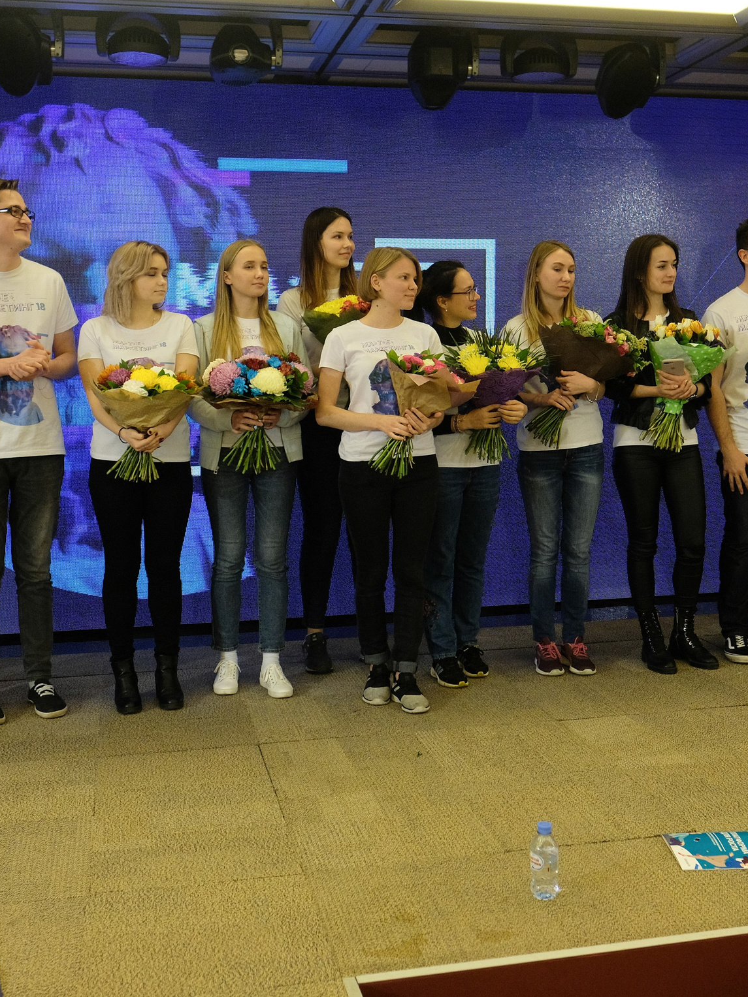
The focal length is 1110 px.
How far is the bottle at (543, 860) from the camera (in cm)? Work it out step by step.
Endpoints: (542, 821), (545, 899)
Real size ≈ 17.8 cm
Size in pixels = sqrt((545 - 542)^2 + (899 - 821)^2) = 78 px
Distance = focal length * real size / size in pixels = 1110 * 17.8 / 78 = 253.3 cm
